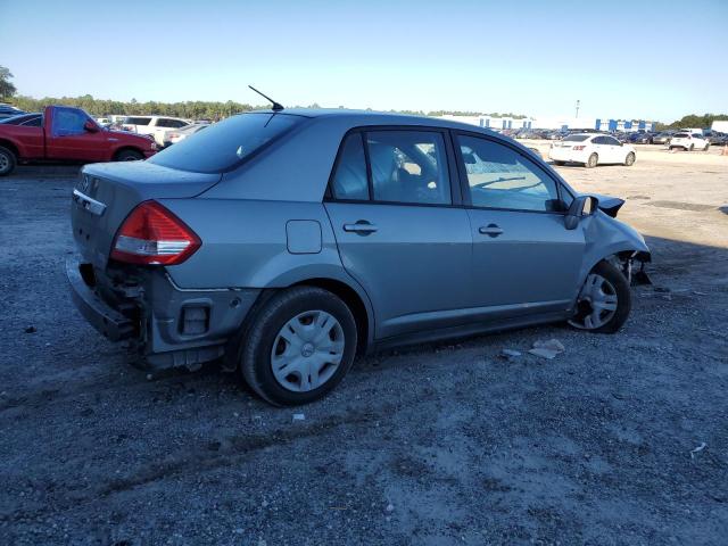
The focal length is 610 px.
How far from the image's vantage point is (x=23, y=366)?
13.2ft

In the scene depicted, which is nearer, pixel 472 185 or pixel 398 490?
pixel 398 490

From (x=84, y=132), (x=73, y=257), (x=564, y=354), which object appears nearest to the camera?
(x=73, y=257)

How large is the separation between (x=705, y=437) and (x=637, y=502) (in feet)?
3.17

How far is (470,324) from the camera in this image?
14.3 feet

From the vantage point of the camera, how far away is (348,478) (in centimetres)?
298

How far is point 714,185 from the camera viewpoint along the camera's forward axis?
20375mm

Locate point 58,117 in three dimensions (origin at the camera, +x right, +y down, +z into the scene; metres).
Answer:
(-7.38, -3.75, 14.62)

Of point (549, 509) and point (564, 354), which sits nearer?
point (549, 509)

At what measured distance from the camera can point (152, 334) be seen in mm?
3100

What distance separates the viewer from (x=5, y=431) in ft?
10.6

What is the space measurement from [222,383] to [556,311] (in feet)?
8.77

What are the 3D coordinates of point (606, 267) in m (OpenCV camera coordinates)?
(2.04, -0.04, 5.09)

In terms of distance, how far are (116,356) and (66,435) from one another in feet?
3.49

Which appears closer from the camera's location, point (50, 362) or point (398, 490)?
point (398, 490)

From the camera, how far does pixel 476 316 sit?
4.32 metres

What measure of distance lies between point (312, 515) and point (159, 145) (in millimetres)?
23246

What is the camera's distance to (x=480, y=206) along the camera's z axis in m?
4.23

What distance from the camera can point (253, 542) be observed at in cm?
249

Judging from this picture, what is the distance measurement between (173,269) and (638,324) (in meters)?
4.34

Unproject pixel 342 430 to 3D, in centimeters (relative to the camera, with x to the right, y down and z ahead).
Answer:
(-12, 89, 344)

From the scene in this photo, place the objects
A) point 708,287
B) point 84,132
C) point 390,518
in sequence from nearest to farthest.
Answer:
point 390,518, point 708,287, point 84,132

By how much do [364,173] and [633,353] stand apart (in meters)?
2.72
